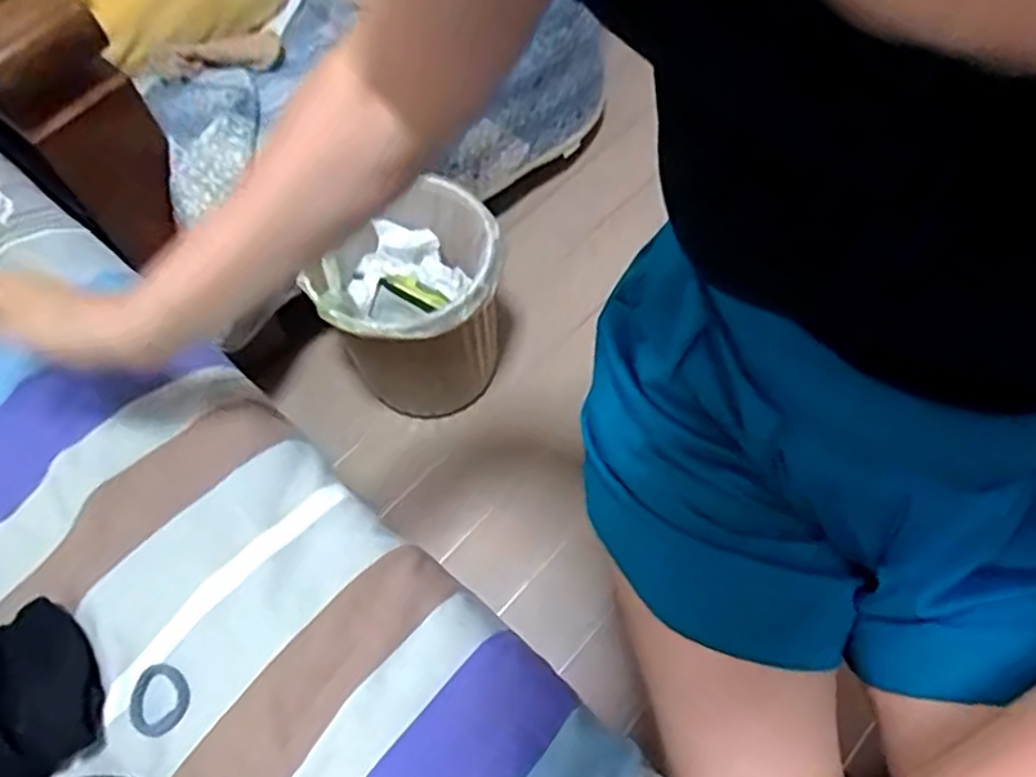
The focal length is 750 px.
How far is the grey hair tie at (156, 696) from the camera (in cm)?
45.3
